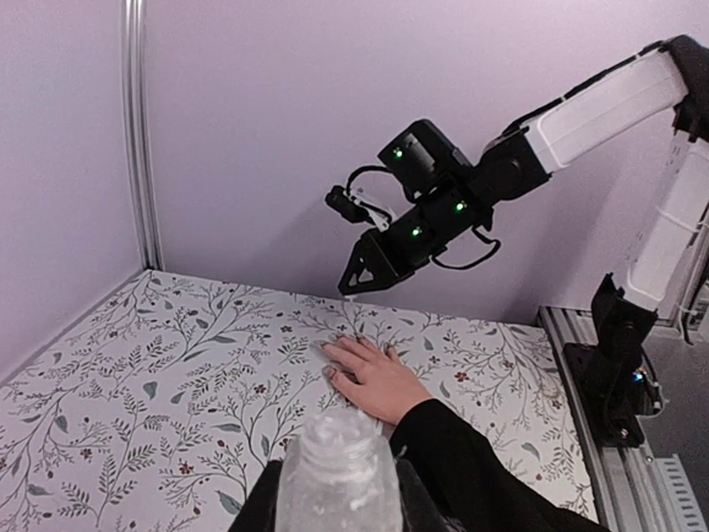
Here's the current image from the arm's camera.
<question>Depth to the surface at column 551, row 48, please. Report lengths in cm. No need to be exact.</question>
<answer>roughly 51 cm</answer>
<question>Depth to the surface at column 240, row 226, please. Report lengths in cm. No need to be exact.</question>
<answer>roughly 72 cm</answer>
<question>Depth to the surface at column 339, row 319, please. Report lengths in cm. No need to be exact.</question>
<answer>roughly 61 cm</answer>
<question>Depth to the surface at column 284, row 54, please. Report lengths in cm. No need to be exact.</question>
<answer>roughly 58 cm</answer>
